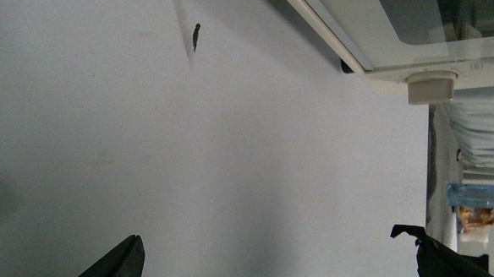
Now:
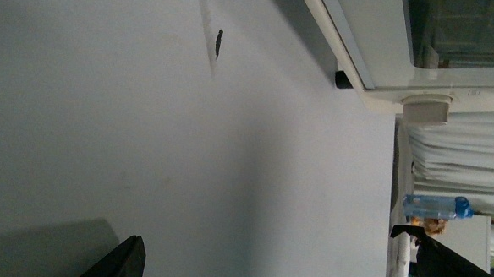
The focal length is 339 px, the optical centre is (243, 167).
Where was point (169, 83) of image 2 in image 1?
[145, 74]
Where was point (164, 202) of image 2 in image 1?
[145, 178]
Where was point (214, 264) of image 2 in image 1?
[203, 238]
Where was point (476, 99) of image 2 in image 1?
[482, 72]
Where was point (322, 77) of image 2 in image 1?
[324, 62]
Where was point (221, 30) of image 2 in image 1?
[198, 24]
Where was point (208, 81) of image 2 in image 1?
[187, 71]
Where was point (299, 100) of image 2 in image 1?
[297, 87]
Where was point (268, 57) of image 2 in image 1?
[255, 46]
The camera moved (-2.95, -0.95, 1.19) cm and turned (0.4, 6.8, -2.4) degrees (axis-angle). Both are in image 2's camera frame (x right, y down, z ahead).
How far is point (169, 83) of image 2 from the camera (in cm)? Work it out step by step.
Same point in image 1: (145, 74)
Lens distortion: small
Without the rotation = (145, 74) rotated by (-0.4, -6.8, 2.4) degrees = (104, 68)
Disparity in x = 104 - 169 = -65 px
Pixels from centre = 104 - 243 = -139 px
Depth = (focal length * move right - pixels from centre * move ahead) / disparity = (339 * (-2.95) - (-139) * 1.19) / (-65) = (-1000.05 - (-165.41)) / (-65) = -834.64 / (-65) = 12.8 cm
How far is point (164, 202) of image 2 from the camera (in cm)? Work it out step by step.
Same point in image 1: (145, 178)
Lens distortion: small
Without the rotation = (145, 178) rotated by (-0.4, -6.8, 2.4) degrees = (99, 176)
Disparity in x = 99 - 164 = -65 px
Pixels from centre = 99 - 243 = -144 px
Depth = (focal length * move right - pixels from centre * move ahead) / disparity = (339 * (-2.95) - (-144) * 1.19) / (-65) = (-1000.05 - (-171.36)) / (-65) = -828.69 / (-65) = 12.7 cm
